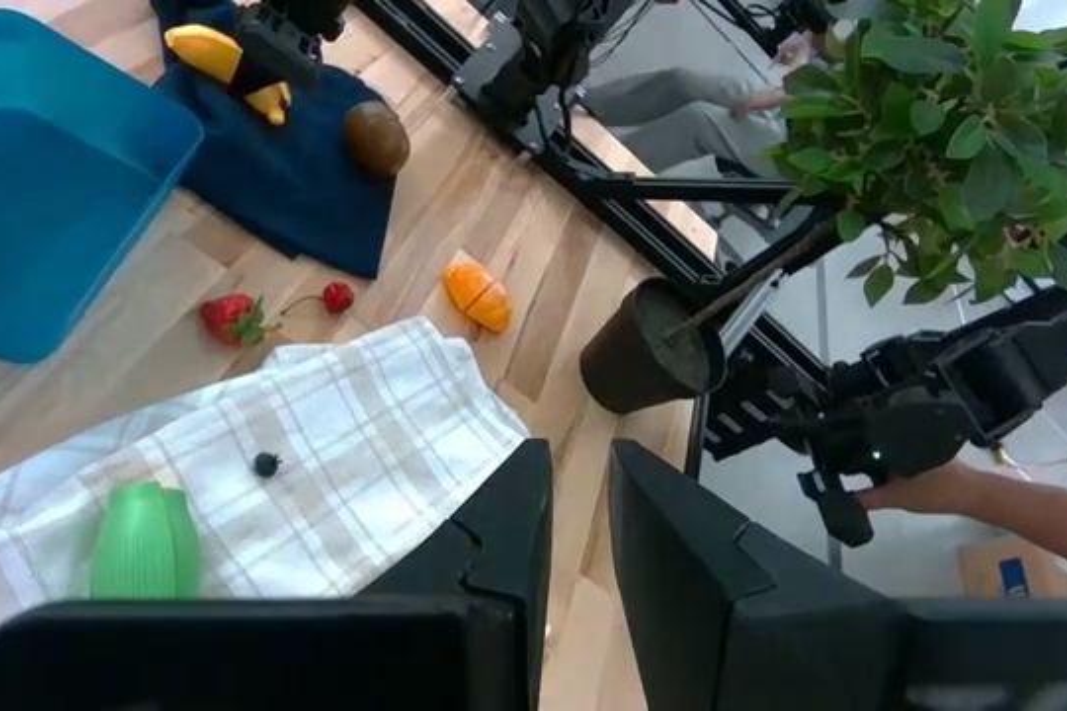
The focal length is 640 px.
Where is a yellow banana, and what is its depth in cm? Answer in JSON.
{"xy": [204, 48], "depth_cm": 45.3}
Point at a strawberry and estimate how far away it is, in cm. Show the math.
Position in the image: (232, 315)
Endpoints: (205, 328), (261, 314)
Span in pixels = √((261 − 205)² + (328 − 314)²) = 58 px
Real span ≈ 3.6 cm
Depth = focal length × real span / span in pixels = 640 × 3.6 / 58 = 39.7 cm
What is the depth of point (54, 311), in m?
0.369
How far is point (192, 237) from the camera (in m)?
0.448
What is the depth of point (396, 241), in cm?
56.3
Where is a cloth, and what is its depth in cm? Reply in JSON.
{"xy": [390, 427], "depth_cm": 45.6}
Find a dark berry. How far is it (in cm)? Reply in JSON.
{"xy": [265, 465], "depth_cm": 37.8}
